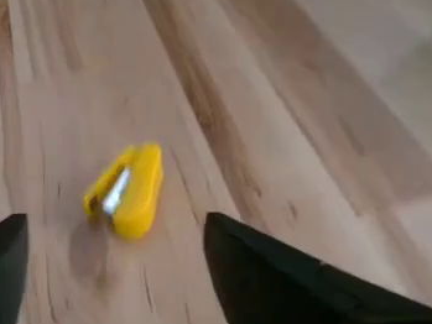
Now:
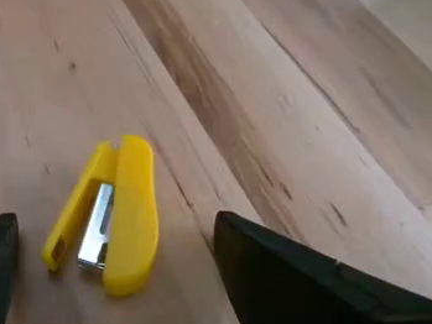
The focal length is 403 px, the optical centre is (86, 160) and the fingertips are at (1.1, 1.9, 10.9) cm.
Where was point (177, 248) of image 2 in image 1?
[174, 217]
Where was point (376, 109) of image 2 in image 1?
[341, 142]
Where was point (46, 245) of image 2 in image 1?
[85, 200]
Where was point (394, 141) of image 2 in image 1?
[350, 165]
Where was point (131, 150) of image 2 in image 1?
[148, 149]
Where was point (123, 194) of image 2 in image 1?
[136, 174]
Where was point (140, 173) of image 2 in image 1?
[150, 163]
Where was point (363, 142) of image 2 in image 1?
[324, 163]
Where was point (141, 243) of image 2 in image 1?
[141, 203]
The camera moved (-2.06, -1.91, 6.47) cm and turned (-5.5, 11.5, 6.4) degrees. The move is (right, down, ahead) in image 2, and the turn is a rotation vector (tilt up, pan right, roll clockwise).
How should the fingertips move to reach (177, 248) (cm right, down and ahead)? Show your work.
In image 1: (174, 217)
Lens distortion: small
Without the rotation = (174, 217) rotated by (5.5, -11.5, -6.4) degrees = (95, 172)
Parallax in x = 95 - 177 = -82 px
Pixels from centre = 95 - 86 = 9 px
Depth = (focal length * move right - pixels from centre * move ahead) / parallax = (403 * (-2.06) - 9 * 6.47) / (-82) = (-830.18 - 58.23) / (-82) = -888.41 / (-82) = 10.8 cm
Right of the camera = (x - centre x) * depth / focal length = (177 - 86) * 10.8 / 403 = 2.4 cm
Down from the camera = (y - centre y) * depth / focal length = (248 - 160) * 10.8 / 403 = 2.4 cm
Offset = (right, down, depth) - fingertips = (2.4, 2.4, 10.8) - (1.1, 1.9, 10.9) = (1.3, 0.5, -0.1) cm
Between the fingers? yes
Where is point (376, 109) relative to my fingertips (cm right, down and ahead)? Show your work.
In image 1: (341, 142)
Lens distortion: small
Without the rotation = (341, 142) rotated by (5.5, -11.5, -6.4) degrees = (236, 85)
Parallax in x = 236 - 376 = -140 px
Pixels from centre = 236 - 86 = 150 px
Depth = (focal length * move right - pixels from centre * move ahead) / parallax = (403 * (-2.06) - 150 * 6.47) / (-140) = (-830.18 - 970.5) / (-140) = -1800.68 / (-140) = 12.9 cm
Right of the camera = (x - centre x) * depth / focal length = (376 - 86) * 12.9 / 403 = 9.3 cm
Down from the camera = (y - centre y) * depth / focal length = (109 - 160) * 12.9 / 403 = -1.6 cm
Offset = (right, down, depth) - fingertips = (9.3, -1.6, 12.9) - (1.1, 1.9, 10.9) = (8.2, -3.5, 2.0) cm
Between the fingers? no
